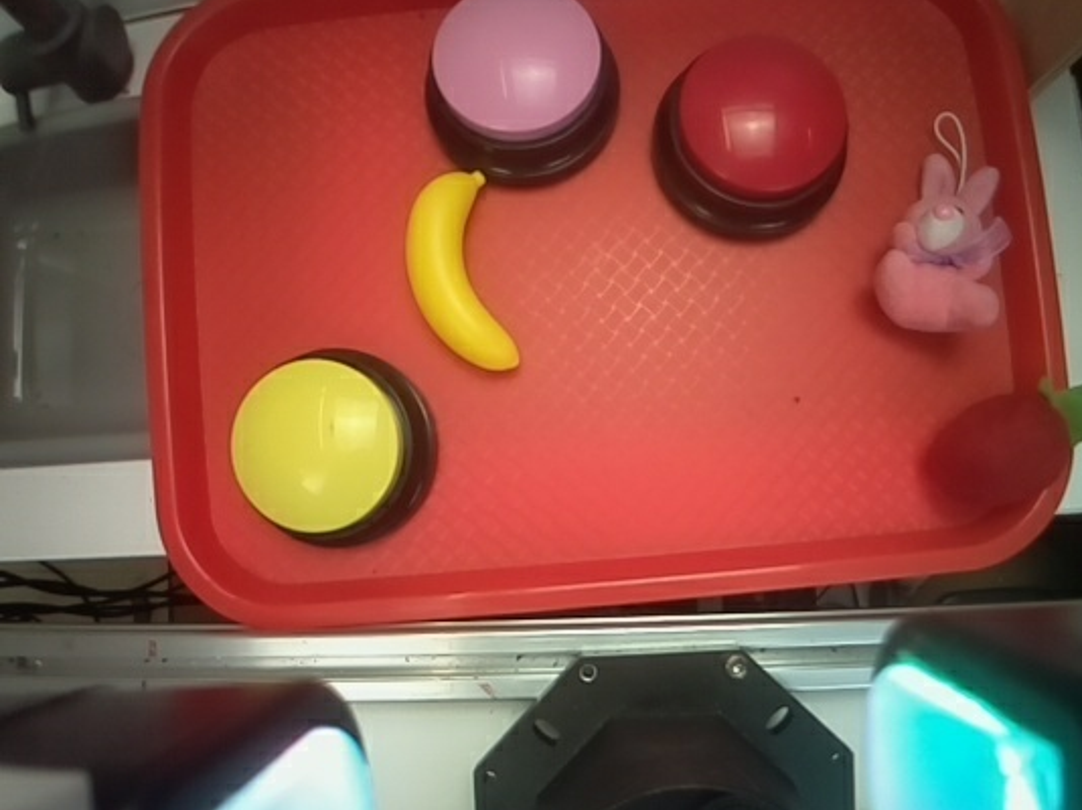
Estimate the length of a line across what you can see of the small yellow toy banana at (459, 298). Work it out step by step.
Actual span ≈ 8.2 cm
Edges: (437, 179), (473, 366)
Span in the image = √((473 - 437)² + (366 - 179)²) = 190 px
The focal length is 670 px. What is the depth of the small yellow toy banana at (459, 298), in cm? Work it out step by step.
Depth = focal length · actual span / span in the image = 670 · 8.2 / 190 = 28.9 cm
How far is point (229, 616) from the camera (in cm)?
28.2
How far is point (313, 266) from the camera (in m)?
0.299
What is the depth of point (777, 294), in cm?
30.5
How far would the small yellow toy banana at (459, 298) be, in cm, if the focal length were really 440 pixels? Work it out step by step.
Depth = focal length · actual span / span in the image = 440 · 8.2 / 190 = 19.0 cm
